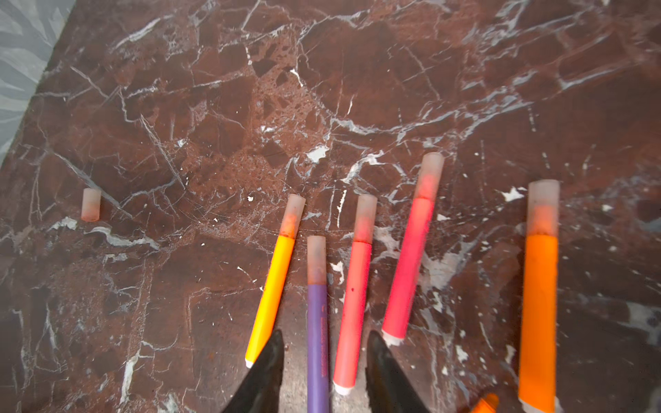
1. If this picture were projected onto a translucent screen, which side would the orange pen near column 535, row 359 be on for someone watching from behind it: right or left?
left
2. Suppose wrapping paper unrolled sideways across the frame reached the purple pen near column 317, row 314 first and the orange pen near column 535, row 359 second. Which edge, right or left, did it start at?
left
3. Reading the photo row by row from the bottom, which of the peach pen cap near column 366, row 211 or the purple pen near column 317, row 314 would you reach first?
the purple pen
